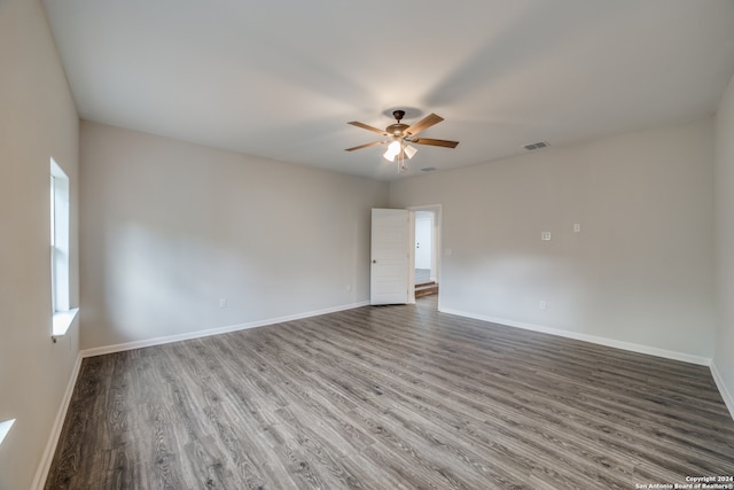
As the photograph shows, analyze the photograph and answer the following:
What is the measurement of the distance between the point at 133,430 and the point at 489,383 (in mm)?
3037

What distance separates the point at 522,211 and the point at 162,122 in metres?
5.16

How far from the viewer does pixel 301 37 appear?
2.09 metres

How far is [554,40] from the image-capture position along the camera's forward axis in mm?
2072

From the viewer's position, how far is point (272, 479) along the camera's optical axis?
181cm

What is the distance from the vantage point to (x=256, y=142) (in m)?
4.28

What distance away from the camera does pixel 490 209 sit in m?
5.28

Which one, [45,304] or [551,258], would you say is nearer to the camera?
[45,304]

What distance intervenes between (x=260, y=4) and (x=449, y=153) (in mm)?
3461

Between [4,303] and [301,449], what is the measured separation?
177 cm

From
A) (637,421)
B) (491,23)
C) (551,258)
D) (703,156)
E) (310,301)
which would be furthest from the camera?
(310,301)

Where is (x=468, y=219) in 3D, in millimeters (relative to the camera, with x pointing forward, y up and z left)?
(5586, 464, -1867)

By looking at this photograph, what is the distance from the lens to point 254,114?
3.33 m

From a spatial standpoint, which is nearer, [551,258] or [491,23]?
[491,23]

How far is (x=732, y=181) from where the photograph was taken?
2596 millimetres

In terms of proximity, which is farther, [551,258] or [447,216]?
[447,216]

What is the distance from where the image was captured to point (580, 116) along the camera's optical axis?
3.32 meters

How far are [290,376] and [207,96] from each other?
291cm

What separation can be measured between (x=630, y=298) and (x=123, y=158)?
6.63m

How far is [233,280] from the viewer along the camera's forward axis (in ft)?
15.4

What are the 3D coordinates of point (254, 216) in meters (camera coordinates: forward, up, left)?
(4.91, 0.46, 1.83)

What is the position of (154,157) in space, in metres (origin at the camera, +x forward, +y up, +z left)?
(3.99, 1.15, 2.80)

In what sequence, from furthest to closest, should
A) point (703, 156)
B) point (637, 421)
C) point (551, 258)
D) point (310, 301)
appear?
point (310, 301) → point (551, 258) → point (703, 156) → point (637, 421)
